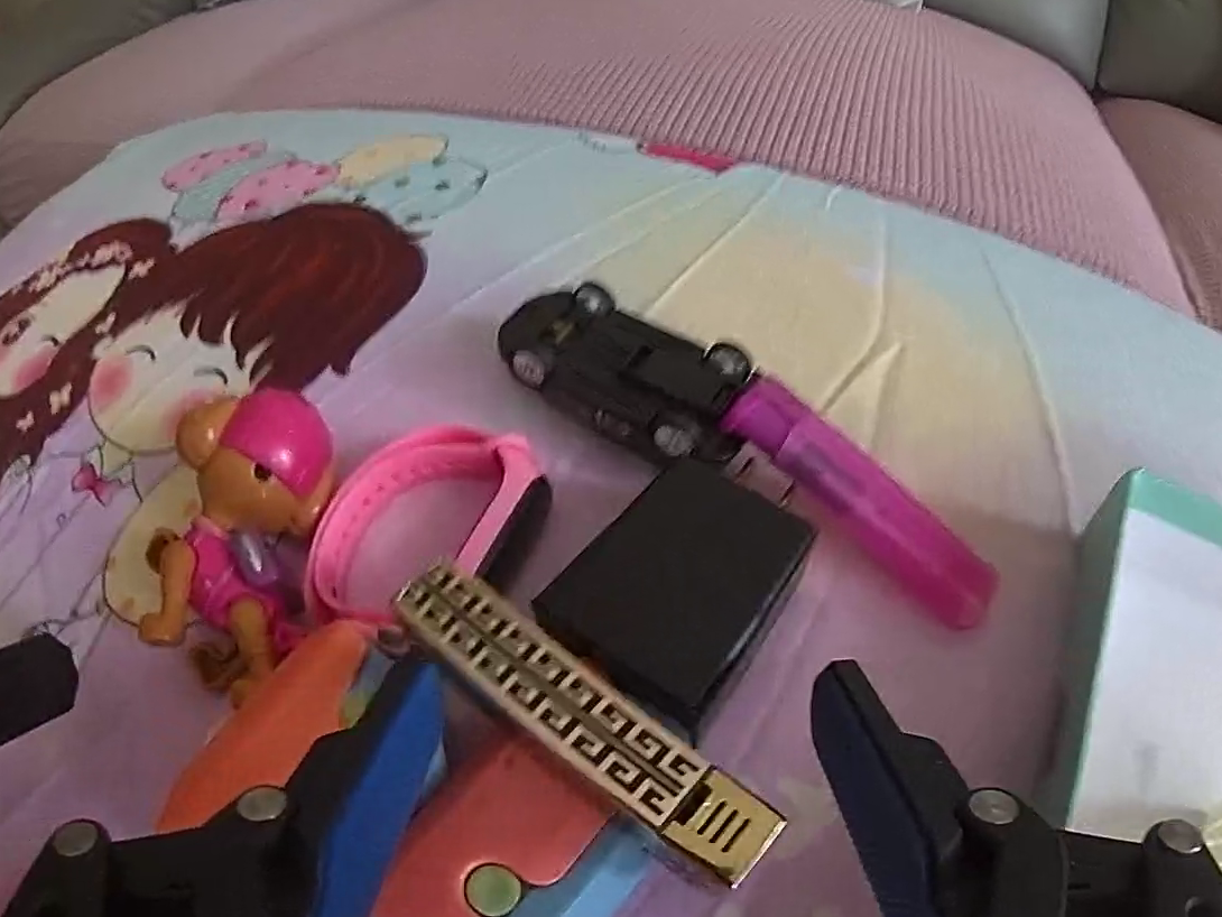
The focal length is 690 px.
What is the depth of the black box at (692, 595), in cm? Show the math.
Real size ≈ 3.9 cm
Edges: (597, 536), (759, 638)
Apparent size = √((759 - 597)² + (638 - 536)²) = 191 px
Distance from the camera = focal length × real size / apparent size = 690 × 3.9 / 191 = 14.1 cm
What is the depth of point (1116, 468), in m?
0.18
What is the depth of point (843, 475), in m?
0.16
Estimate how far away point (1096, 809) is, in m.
0.12
